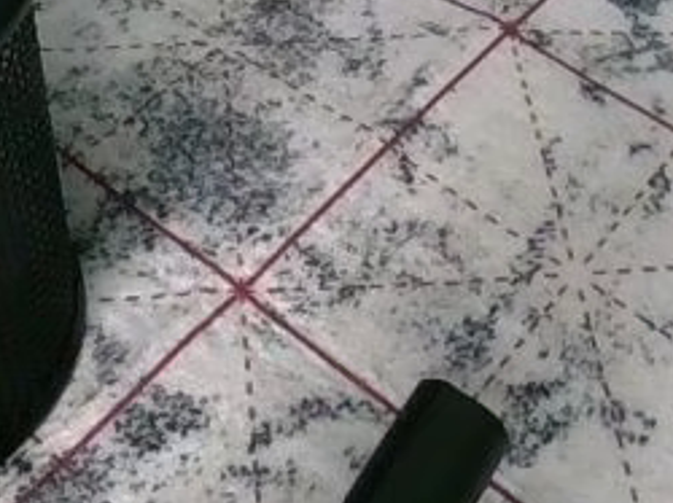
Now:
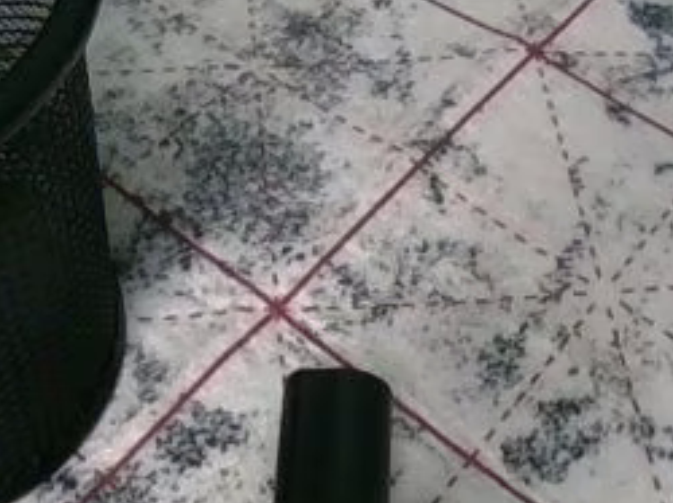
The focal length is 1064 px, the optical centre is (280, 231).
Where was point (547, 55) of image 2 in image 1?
[522, 33]
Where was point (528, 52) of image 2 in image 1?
[502, 30]
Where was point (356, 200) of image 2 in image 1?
[325, 180]
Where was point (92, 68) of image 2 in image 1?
[52, 38]
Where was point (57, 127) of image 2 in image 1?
[1, 96]
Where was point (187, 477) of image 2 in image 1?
[145, 461]
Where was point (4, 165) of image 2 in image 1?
out of view
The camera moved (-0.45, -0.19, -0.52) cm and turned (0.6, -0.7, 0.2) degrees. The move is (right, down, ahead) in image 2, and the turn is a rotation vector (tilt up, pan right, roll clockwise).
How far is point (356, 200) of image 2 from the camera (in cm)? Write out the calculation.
In image 1: (325, 180)
Lens distortion: small
Corrected for the turn = (325, 180) rotated by (-0.6, 0.7, -0.2) degrees = (338, 191)
Shift in x = 338 - 356 = -18 px
Pixels from centre = 338 - 280 = 58 px
Depth = (focal length * move right - pixels from centre * move ahead) / shift = (1064 * (-0.45) - 58 * (-0.52)) / (-18) = (-478.8 - (-30.16)) / (-18) = -448.64 / (-18) = 24.9 cm
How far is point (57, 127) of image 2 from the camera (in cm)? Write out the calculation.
In image 1: (1, 96)
Lens distortion: small
Corrected for the turn = (1, 96) rotated by (-0.6, 0.7, -0.2) degrees = (15, 109)
Shift in x = 15 - 57 = -42 px
Pixels from centre = 15 - 280 = -265 px
Depth = (focal length * move right - pixels from centre * move ahead) / shift = (1064 * (-0.45) - (-265) * (-0.52)) / (-42) = (-478.8 - 137.8) / (-42) = -616.6 / (-42) = 14.7 cm
